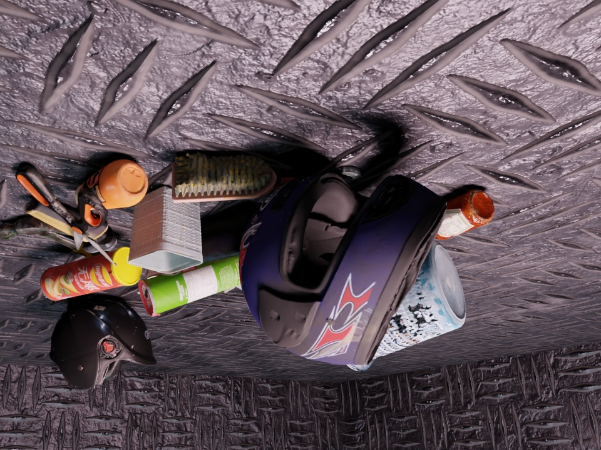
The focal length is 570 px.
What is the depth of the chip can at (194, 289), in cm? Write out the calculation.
Edge pixels: (142, 300), (239, 271)
Real size parallel to the image plane: about 19.4 cm
Size in pixels = sqrt((239 - 142)^2 + (300 - 271)^2) = 101 px
Distance from the camera = focal length * real size / size in pixels = 570 * 19.4 / 101 = 109.5 cm
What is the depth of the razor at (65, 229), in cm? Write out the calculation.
Edge pixels: (24, 210), (117, 244)
Real size parallel to the image plane: about 16.5 cm
Size in pixels = sqrt((117 - 24)^2 + (244 - 210)^2) = 99 px
Distance from the camera = focal length * real size / size in pixels = 570 * 16.5 / 99 = 95.0 cm
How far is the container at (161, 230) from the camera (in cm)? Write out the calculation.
Edge pixels: (166, 186), (166, 274)
Real size parallel to the image plane: about 13.9 cm
Size in pixels = 274 - 186 = 88 px
Distance from the camera = focal length * real size / size in pixels = 570 * 13.9 / 88 = 90.0 cm
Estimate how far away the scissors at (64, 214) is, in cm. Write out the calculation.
Edge pixels: (19, 163), (114, 263)
Real size parallel to the image plane: about 20.7 cm
Size in pixels = sqrt((114 - 19)^2 + (263 - 163)^2) = 138 px
Distance from the camera = focal length * real size / size in pixels = 570 * 20.7 / 138 = 85.5 cm
